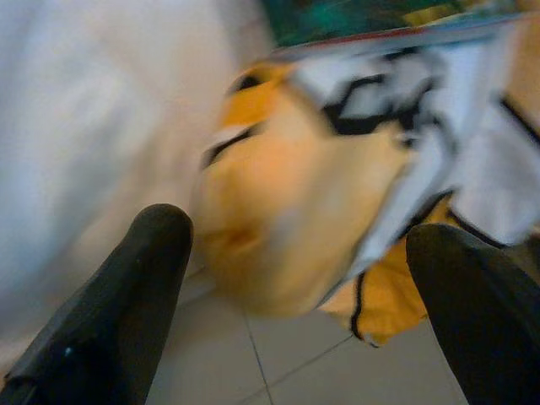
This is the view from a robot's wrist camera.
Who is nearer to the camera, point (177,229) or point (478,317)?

point (478,317)

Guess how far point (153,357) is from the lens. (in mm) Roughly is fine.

78

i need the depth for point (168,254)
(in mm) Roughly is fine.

85

